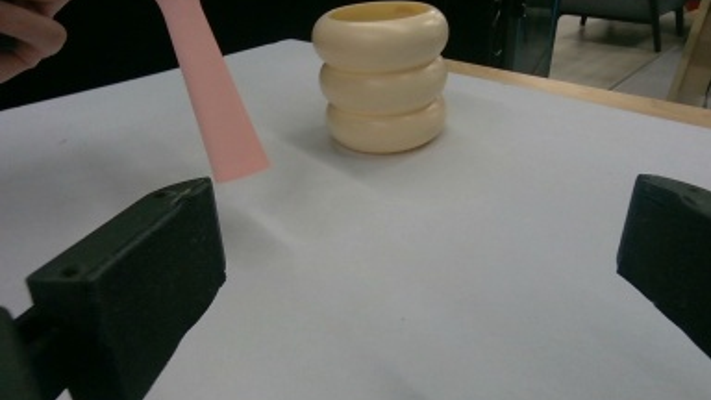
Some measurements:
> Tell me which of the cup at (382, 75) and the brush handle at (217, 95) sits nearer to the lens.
The brush handle
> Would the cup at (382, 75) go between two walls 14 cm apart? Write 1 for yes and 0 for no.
1
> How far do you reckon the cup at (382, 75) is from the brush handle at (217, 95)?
11.8 cm
